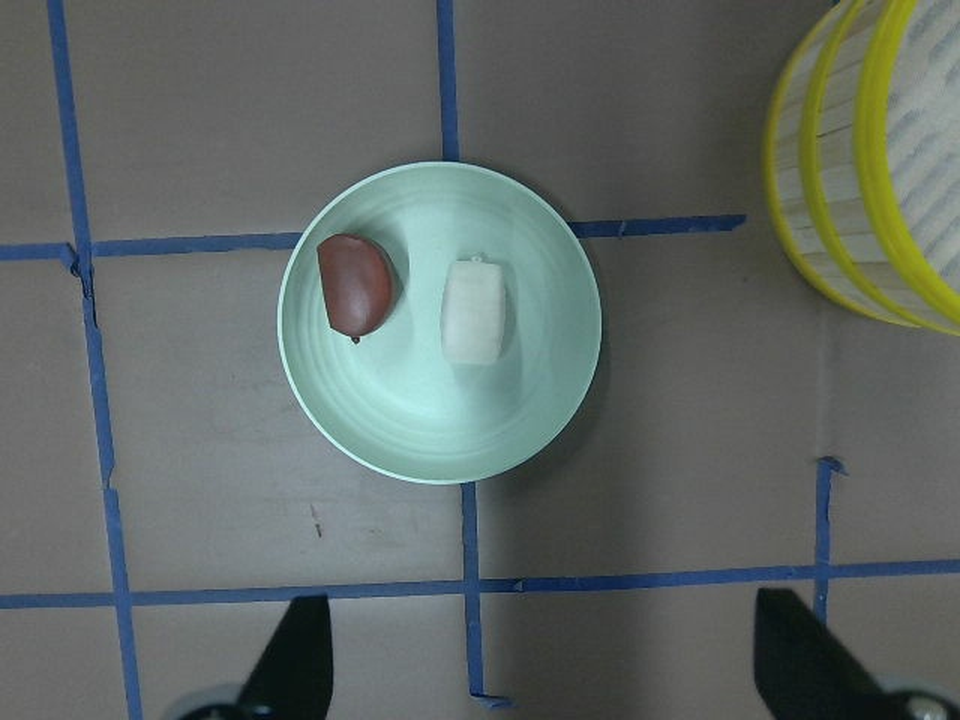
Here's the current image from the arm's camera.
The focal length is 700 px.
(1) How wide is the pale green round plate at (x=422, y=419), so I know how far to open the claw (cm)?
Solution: 19.9
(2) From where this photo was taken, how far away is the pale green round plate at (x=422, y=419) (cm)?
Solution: 45.9
